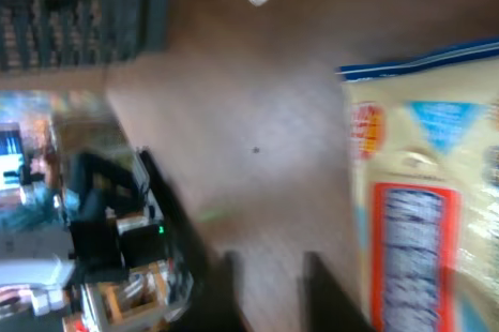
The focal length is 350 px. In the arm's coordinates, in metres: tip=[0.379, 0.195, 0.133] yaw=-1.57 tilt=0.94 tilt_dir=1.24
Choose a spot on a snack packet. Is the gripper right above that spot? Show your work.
Snack packet: pixel (481, 145)
Going straight down, the gripper lands at: (486, 181)
Offset right in the image: about -0.004 m
Offset up in the image: about 0.018 m
Image right, in the arm's axes = (cos(yaw), sin(yaw)) = (cos(-1.57), sin(-1.57)) = (0.001, -1.000)
Image up, in the arm's axes = (-sin(yaw), cos(yaw)) = (1.000, 0.001)
Move = offset right * image right + offset up * image up = -0.004 * (0.001, -1.000) + 0.018 * (1.000, 0.001) = (0.018, 0.004) m
New position = tip + move = (0.379, 0.195) + (0.018, 0.004) = (0.397, 0.199) m
Length of the move = sqrt(0.018^2 + 0.004^2) = 0.018 m
Lined up (within 0.02 m)? 0.018 < 0.02, so yes
